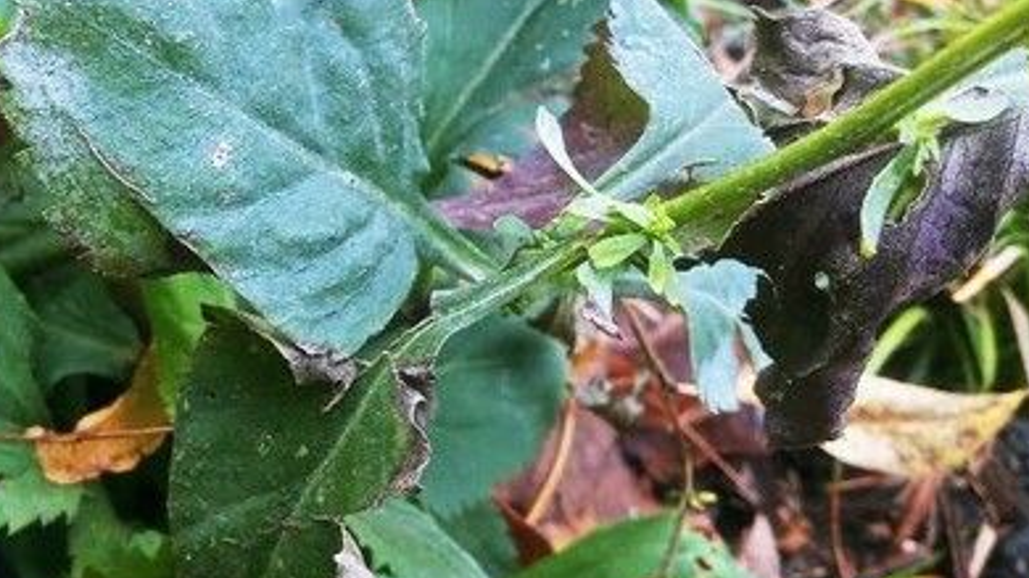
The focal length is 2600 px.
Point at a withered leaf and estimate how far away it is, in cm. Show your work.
Position in the image: (856, 286)
Opposite edges: (758, 394), (1025, 106)
Span in pixels = sqrt((1025 - 758)**2 + (394 - 106)**2) = 393 px
True span ~ 6.3 cm
Depth = focal length * true span / span in pixels = 2600 * 6.3 / 393 = 41.7 cm
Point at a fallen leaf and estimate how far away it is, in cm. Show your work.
Position in the image: (919, 428)
Opposite edges: (824, 444), (1019, 407)
Span in pixels = sqrt((1019 - 824)**2 + (444 - 407)**2) = 198 px
True span ~ 5.1 cm
Depth = focal length * true span / span in pixels = 2600 * 5.1 / 198 = 67.0 cm
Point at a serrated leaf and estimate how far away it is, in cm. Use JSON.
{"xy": [238, 106], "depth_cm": 44.8}
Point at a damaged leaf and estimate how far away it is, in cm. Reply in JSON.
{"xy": [286, 539], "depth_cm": 45.7}
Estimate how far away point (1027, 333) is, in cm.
71.1
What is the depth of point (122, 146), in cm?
43.6
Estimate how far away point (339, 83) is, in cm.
46.4
